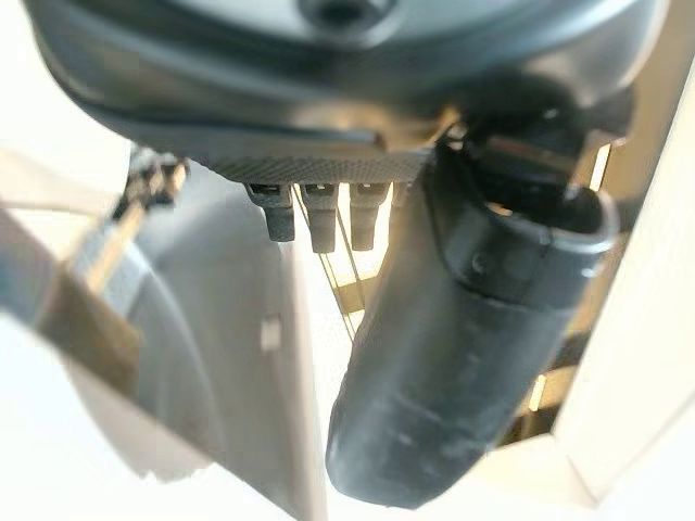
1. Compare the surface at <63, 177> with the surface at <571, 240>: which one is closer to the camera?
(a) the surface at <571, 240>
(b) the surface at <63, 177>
a
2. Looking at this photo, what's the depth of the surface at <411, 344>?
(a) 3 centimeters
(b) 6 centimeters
b
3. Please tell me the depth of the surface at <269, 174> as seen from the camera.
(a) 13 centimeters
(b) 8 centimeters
b
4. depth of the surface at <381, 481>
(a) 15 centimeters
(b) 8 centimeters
b
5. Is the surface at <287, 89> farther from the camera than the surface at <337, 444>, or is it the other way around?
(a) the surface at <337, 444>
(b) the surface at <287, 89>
a
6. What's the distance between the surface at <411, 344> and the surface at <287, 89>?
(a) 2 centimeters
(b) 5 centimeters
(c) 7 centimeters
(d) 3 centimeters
b
